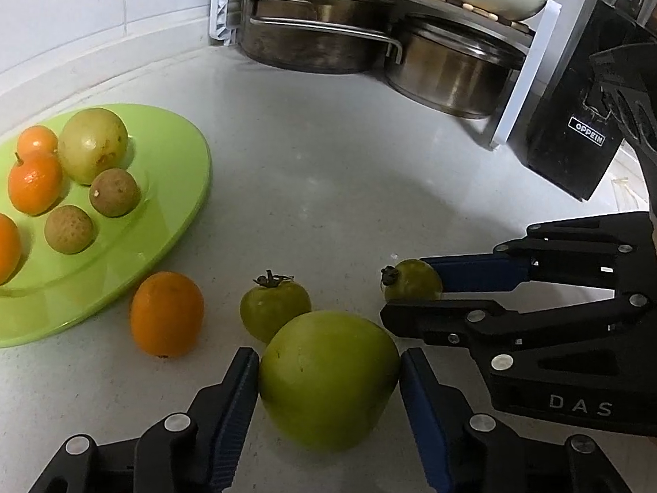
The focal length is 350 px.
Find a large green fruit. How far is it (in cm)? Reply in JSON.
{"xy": [331, 367], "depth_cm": 10.1}
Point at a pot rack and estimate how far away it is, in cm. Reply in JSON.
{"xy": [222, 26], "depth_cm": 38.8}
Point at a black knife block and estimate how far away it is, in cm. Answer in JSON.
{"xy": [574, 140], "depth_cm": 27.3}
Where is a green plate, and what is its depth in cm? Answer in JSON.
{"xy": [53, 291], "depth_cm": 13.2}
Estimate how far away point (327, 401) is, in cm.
9.8
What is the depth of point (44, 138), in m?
0.182
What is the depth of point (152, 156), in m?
0.210
